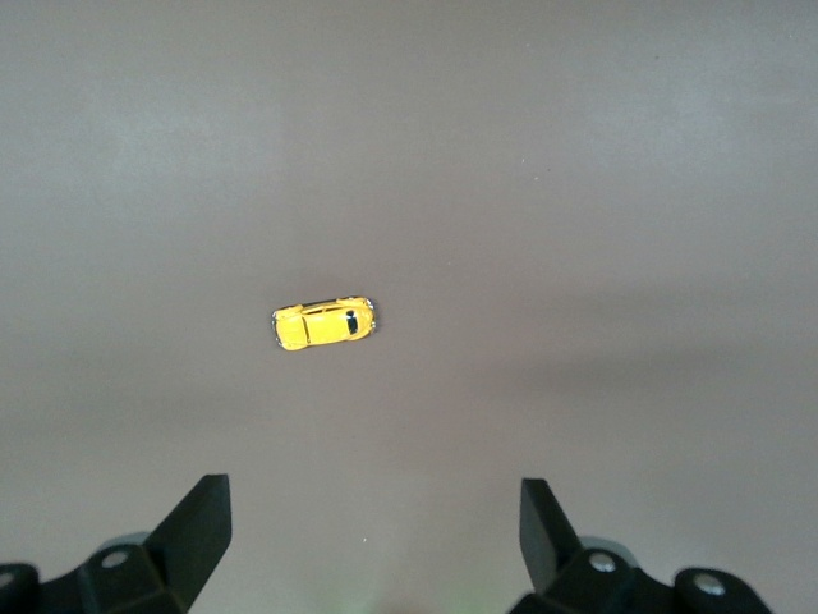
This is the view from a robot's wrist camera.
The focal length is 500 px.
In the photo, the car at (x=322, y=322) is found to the left of the gripper.
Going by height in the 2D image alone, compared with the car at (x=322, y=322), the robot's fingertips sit lower.
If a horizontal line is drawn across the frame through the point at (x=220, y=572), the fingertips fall above it.
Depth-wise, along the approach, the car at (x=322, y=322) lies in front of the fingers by 364 mm.
